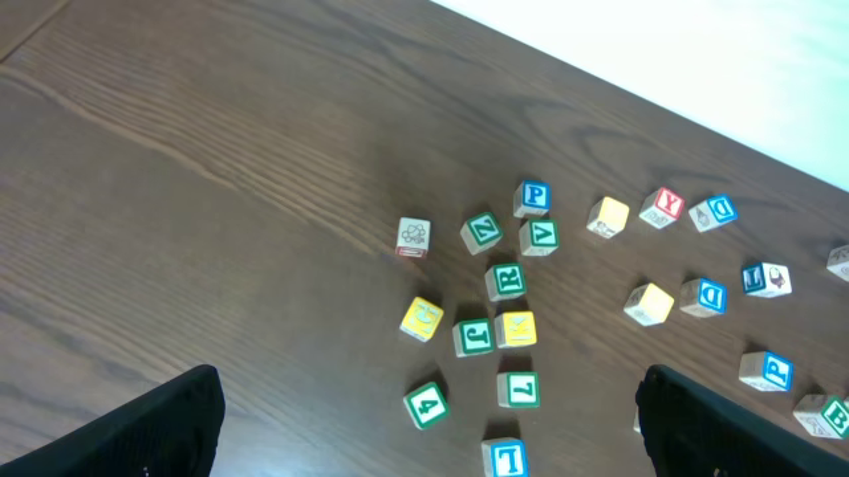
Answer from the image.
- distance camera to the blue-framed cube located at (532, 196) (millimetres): 455
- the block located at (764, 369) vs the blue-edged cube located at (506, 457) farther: block
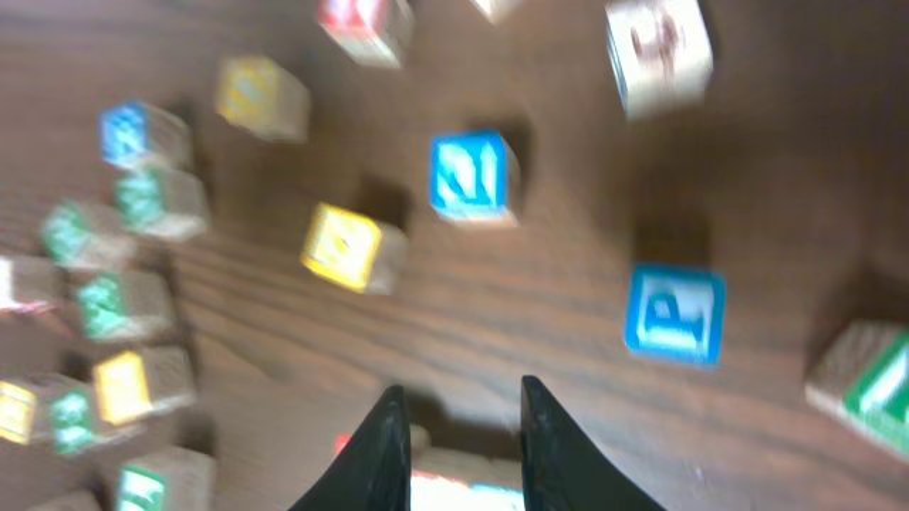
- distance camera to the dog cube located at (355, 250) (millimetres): 202
